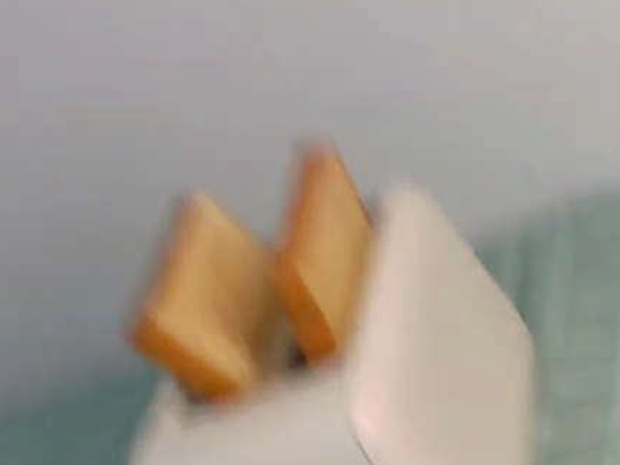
How far into the scene is pixel column 193, row 451, counting from the camera? Reply in plain English.
Relative to the camera, pixel column 193, row 451 sits at a depth of 55.3 centimetres.
Does the bread machine at column 365, row 462 fall at a range of less than 100 centimetres from the camera? Yes or no?
yes
How far from the camera would you say pixel column 418, row 292 is? Reply in plain English.
The camera sees pixel column 418, row 292 at a depth of 61.5 centimetres.
Let me know the depth of pixel column 468, row 318. Reply in plain English.
Pixel column 468, row 318 is at a depth of 66.4 centimetres.
Give the depth of pixel column 485, row 233 relative to the camera. Reply in plain English.
From where the picture was taken, pixel column 485, row 233 is about 88.5 centimetres away.
Pixel column 243, row 38 — depth? Reply in plain English.
Pixel column 243, row 38 has a depth from the camera of 82.8 centimetres.
the depth at pixel column 275, row 438? Reply in plain English.
Relative to the camera, pixel column 275, row 438 sits at a depth of 53.2 centimetres.
How far off is pixel column 111, row 446 from whoever took this picture? Reply in plain English.
The camera is separated from pixel column 111, row 446 by 94.9 centimetres.
